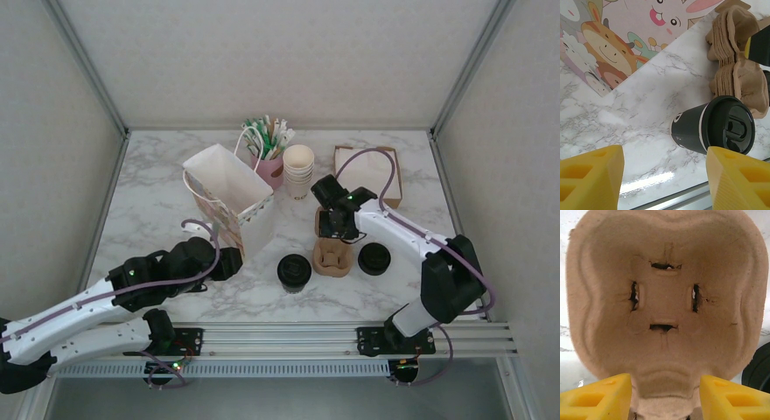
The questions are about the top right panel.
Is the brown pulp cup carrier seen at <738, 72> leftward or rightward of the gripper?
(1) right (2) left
(1) right
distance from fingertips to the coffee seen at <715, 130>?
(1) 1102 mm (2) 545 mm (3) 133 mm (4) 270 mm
(3) 133 mm
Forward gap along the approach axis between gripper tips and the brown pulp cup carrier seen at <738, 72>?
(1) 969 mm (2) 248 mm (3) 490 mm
(2) 248 mm
